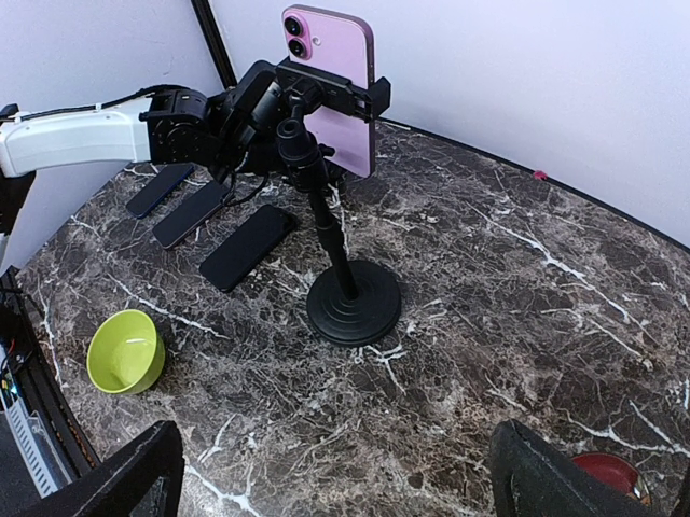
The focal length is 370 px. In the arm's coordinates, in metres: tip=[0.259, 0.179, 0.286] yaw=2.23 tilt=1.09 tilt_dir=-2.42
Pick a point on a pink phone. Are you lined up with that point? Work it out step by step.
Pink phone: pixel (331, 42)
Going straight down, the gripper lands at: (376, 482)
Error right in the picture ≈ 0.001 m
Error up in the picture ≈ 0.222 m
Picture right, in the arm's axes = (cos(yaw), sin(yaw)) = (cos(2.23), sin(2.23)) = (-0.612, 0.790)
Picture up, in the arm's axes = (-sin(yaw), cos(yaw)) = (-0.790, -0.612)
Move = error right × picture right + error up × picture up = 0.001 × (-0.612, 0.790) + 0.222 × (-0.790, -0.612) = (-0.176, -0.135) m
Target = tip + move = (0.259, 0.179) + (-0.176, -0.135) = (0.083, 0.044) m
Distance to move = √((-0.176)² + (-0.135)²) = 0.222 m
Lined up (within 0.02 m)? 0.222 ≥ 0.02, so no
